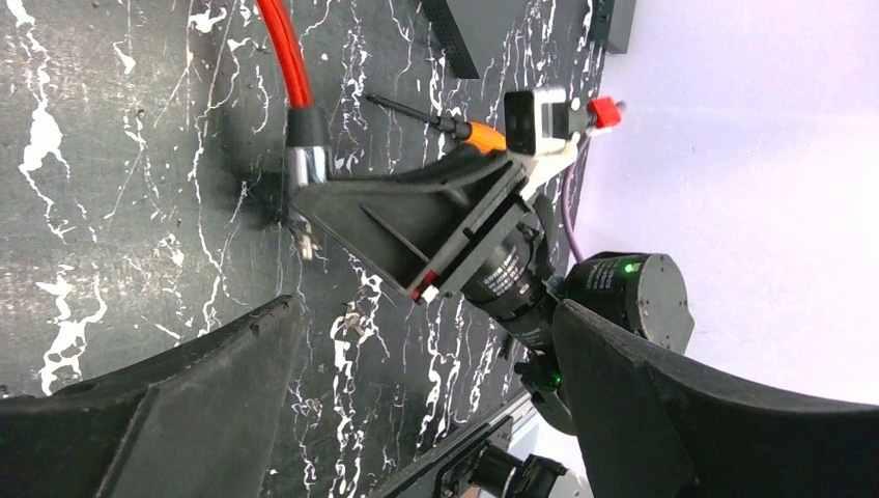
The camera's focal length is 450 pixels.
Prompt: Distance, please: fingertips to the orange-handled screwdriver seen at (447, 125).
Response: 29.7 centimetres

